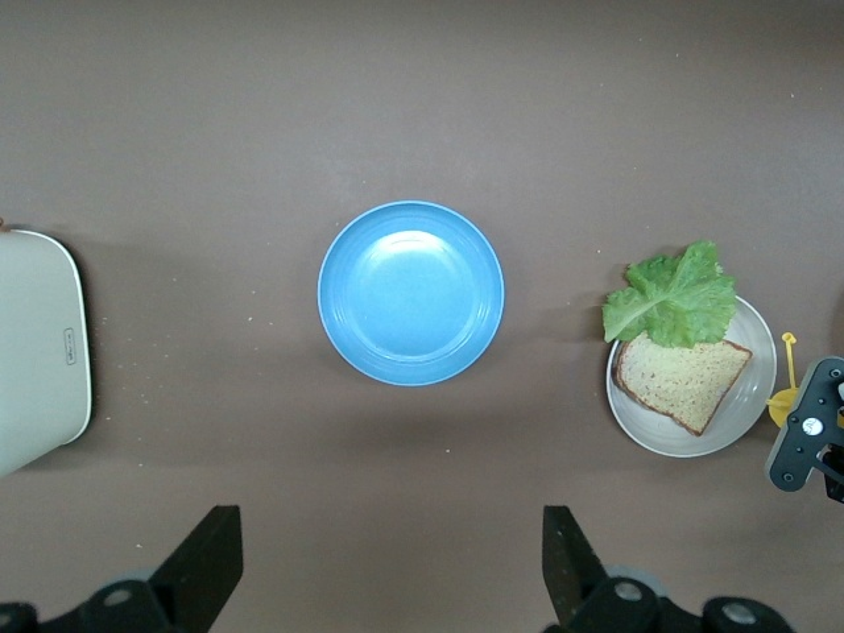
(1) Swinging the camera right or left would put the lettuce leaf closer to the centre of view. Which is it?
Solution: Right.
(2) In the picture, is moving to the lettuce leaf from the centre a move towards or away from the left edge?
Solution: Away from.
